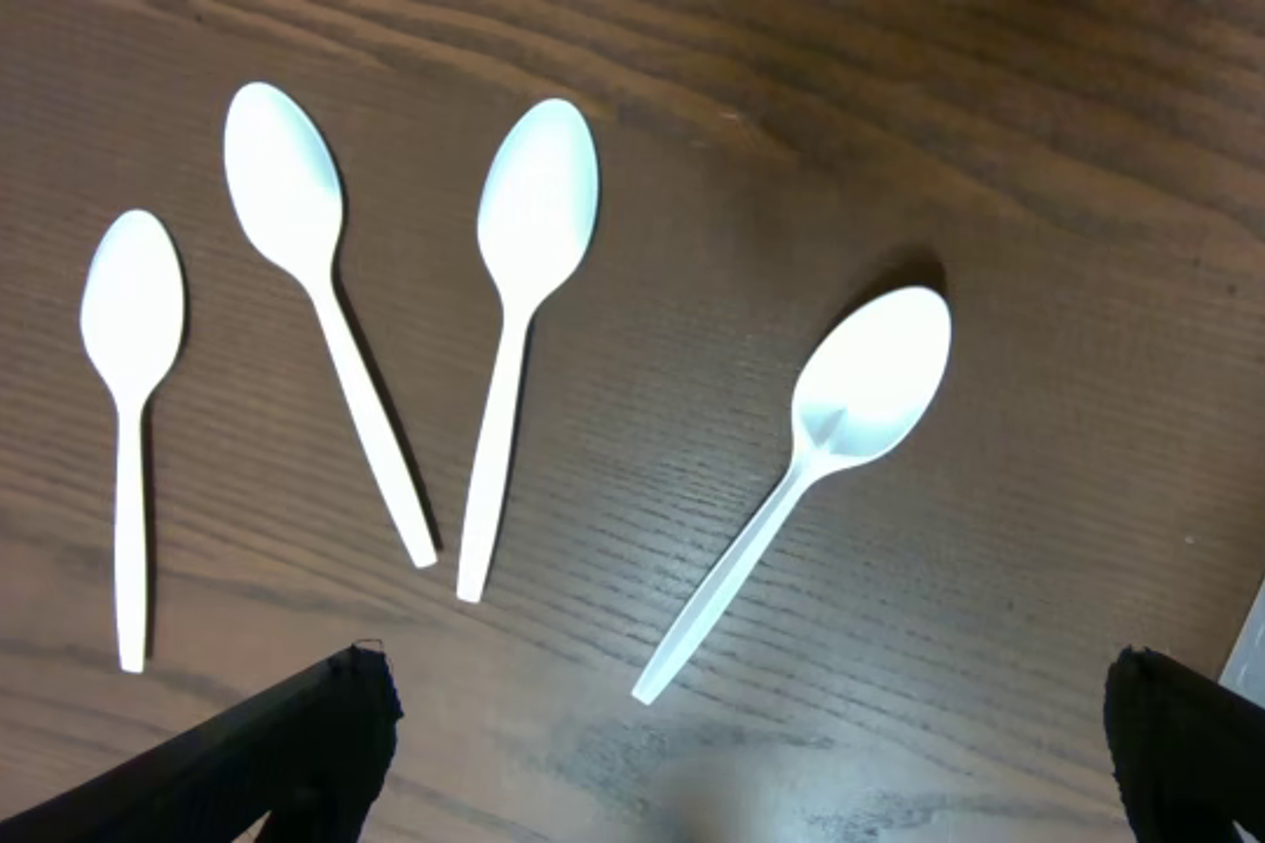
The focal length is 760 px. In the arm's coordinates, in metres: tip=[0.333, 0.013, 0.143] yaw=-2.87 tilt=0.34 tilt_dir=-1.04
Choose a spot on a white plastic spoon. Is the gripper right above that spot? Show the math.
White plastic spoon: at (872, 373)
Going straight down, the gripper lands at: (782, 467)
Gap right in the image ≈ 0.027 m
Gap up in the image ≈ 0.031 m
Image right, in the arm's axes = (cos(yaw), sin(yaw)) = (cos(-2.87), sin(-2.87)) = (-0.963, -0.268)
Image up, in the arm's axes = (-sin(yaw), cos(yaw)) = (0.268, -0.963)
Move = gap right · image right + gap up · image up = 0.027 · (-0.963, -0.268) + 0.031 · (0.268, -0.963) = (-0.018, -0.037) m
Target = tip + move = (0.333, 0.013) + (-0.018, -0.037) = (0.315, -0.024) m
Distance to move = √((-0.018)² + (-0.037)²) = 0.041 m
Lined up (within 0.02 m)? 0.041 ≥ 0.02, so no
